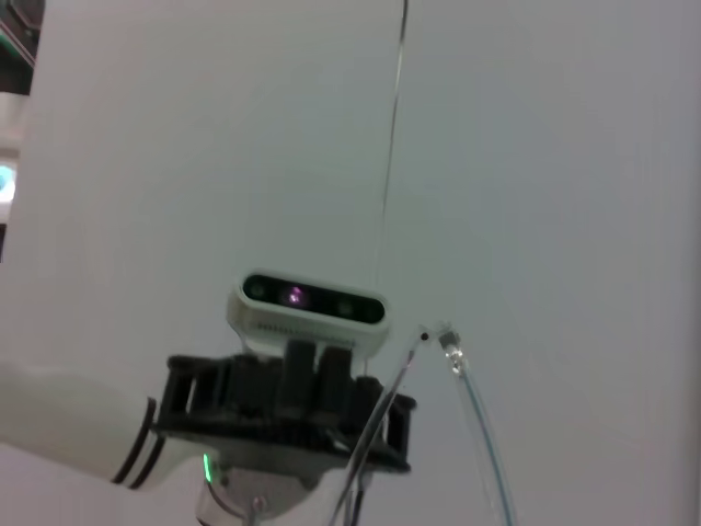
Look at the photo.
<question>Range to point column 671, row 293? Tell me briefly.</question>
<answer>Depth: 0.742m.</answer>
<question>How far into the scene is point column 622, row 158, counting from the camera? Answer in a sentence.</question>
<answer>Point column 622, row 158 sits about 0.761m away.</answer>
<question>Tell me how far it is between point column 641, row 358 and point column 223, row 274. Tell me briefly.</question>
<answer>0.465m</answer>
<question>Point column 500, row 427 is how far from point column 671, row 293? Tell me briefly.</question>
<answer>~0.245m</answer>
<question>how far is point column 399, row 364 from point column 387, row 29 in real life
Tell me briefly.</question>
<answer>Best guess: 0.383m.</answer>
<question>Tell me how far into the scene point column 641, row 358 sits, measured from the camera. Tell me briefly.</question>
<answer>Around 0.730m.</answer>
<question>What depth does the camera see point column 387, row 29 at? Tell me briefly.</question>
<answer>Looks like 0.768m.</answer>
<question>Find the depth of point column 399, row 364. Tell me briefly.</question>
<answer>Estimated at 0.719m.</answer>
